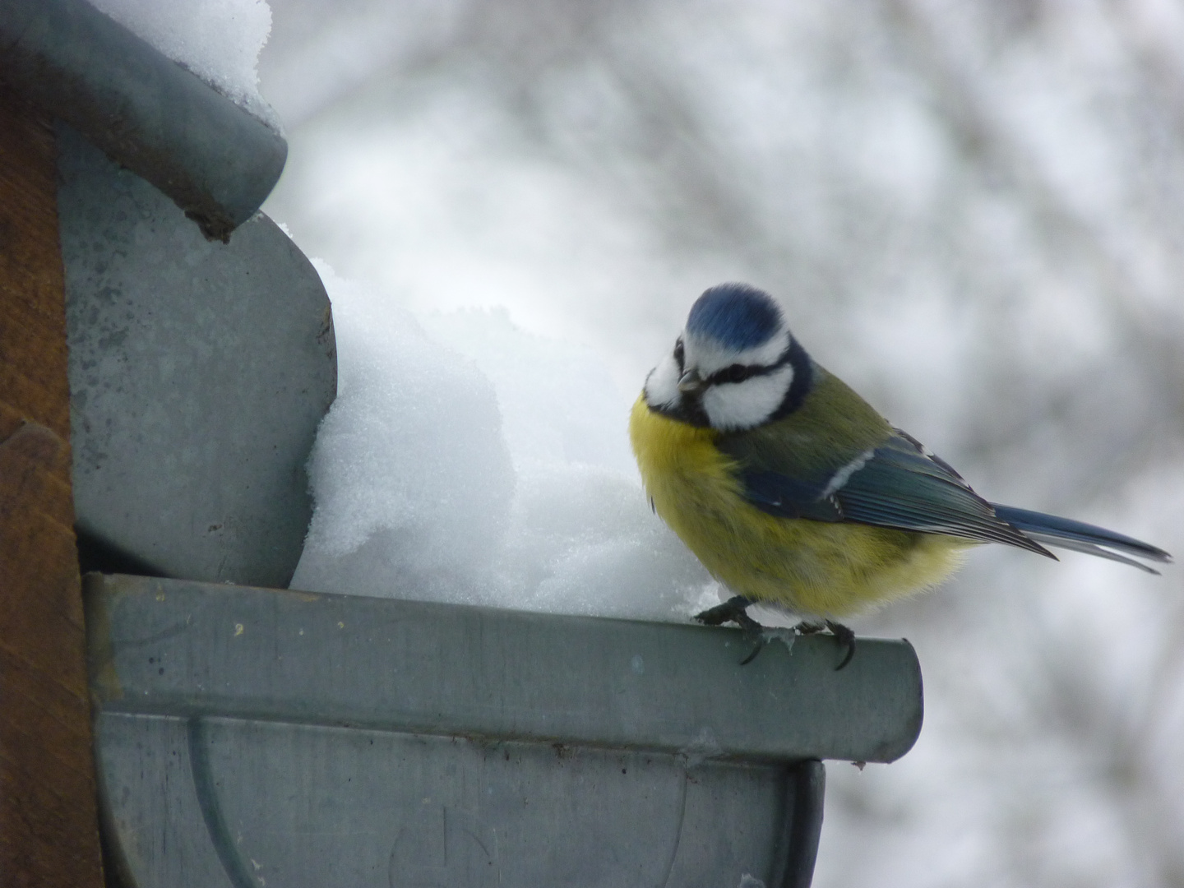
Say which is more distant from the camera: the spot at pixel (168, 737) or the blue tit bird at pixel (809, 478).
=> blue tit bird at pixel (809, 478)
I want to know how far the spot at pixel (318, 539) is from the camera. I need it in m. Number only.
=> 0.270
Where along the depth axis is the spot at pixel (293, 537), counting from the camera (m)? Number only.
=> 0.270
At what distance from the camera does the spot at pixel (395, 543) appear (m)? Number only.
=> 0.273
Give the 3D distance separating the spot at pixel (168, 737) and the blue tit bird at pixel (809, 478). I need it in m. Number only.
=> 0.148
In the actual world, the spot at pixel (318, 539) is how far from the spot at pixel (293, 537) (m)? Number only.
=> 0.004
